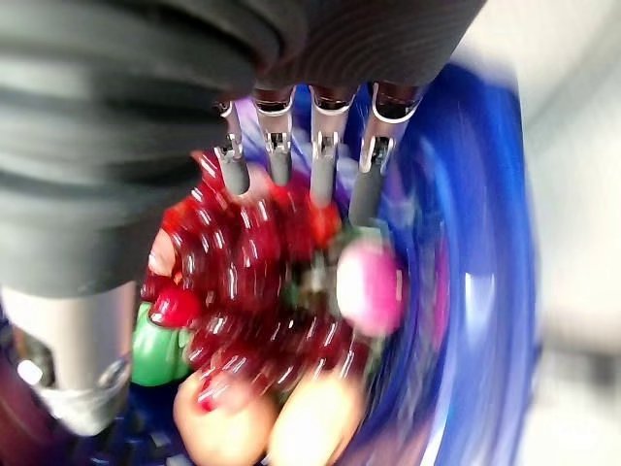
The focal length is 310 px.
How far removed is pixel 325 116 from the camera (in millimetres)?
125

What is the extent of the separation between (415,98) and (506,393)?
0.11m

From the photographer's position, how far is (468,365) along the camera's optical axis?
0.12 m

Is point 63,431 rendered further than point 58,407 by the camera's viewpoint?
Yes

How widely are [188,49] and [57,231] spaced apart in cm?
3.6

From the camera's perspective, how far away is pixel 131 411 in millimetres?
274

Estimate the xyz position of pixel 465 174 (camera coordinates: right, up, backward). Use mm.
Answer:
(68, 30, -124)

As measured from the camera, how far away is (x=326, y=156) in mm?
150

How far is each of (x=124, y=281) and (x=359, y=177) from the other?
95 millimetres

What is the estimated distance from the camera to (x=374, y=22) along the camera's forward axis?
0.06 m

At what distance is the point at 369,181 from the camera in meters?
0.13

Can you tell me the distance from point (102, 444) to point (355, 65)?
29.9 cm

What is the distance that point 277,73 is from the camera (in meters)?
0.07

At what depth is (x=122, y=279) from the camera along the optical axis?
0.221 feet

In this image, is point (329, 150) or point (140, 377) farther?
point (140, 377)

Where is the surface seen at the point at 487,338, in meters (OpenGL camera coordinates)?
(0.072, -0.034, -0.116)

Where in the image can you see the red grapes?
(248, 291)

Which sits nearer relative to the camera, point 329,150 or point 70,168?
point 70,168
